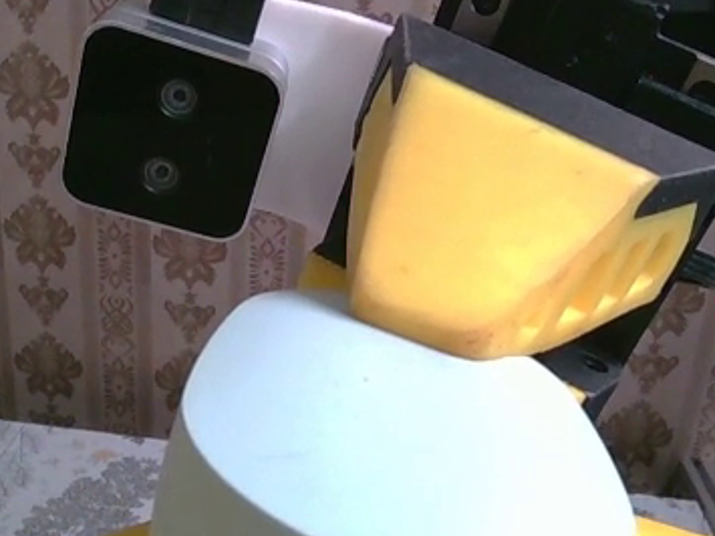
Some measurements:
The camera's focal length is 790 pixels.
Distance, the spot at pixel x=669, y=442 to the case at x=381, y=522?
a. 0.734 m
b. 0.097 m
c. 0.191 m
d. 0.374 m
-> a.
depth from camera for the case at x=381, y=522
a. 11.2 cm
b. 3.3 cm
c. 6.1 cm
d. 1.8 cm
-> c.
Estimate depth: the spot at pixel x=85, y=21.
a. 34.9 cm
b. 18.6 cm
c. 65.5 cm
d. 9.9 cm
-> c.
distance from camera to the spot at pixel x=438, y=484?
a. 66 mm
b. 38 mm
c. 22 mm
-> a.
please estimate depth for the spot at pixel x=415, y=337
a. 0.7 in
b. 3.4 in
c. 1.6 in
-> b.
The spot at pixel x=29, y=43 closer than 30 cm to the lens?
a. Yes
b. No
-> b.
